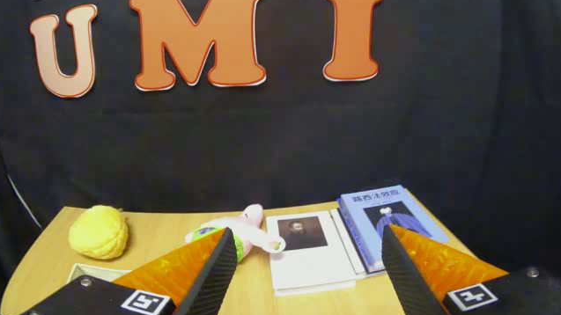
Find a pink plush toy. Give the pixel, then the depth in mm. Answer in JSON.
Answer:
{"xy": [244, 227], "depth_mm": 585}

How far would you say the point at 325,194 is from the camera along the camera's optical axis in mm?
920

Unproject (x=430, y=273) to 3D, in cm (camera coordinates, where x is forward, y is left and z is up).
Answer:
(9.7, -5.8, -5.7)

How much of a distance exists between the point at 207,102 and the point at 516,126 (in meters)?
0.986

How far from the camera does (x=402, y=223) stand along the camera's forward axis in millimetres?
546

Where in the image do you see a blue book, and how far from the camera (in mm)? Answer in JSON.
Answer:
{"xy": [377, 216], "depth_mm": 581}

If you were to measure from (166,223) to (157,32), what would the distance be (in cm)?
60.4

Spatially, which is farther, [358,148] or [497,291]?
[358,148]

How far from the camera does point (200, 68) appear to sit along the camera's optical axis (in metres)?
0.713

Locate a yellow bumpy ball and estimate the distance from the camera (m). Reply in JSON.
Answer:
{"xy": [99, 232], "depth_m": 0.589}

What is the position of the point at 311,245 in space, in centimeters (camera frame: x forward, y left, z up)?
(61.1, -6.3, -22.4)

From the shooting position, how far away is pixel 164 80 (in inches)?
28.37

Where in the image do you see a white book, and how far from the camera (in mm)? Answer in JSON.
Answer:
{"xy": [309, 255], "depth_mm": 581}

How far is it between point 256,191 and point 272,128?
23.7 cm

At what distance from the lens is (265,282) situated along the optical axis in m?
0.556

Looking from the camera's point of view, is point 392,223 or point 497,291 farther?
point 392,223

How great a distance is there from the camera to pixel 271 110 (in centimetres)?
78.1

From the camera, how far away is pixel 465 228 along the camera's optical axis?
38.84 inches

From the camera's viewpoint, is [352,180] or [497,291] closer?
[497,291]

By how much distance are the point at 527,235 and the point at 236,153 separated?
1022 mm

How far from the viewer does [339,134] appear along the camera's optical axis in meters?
0.829
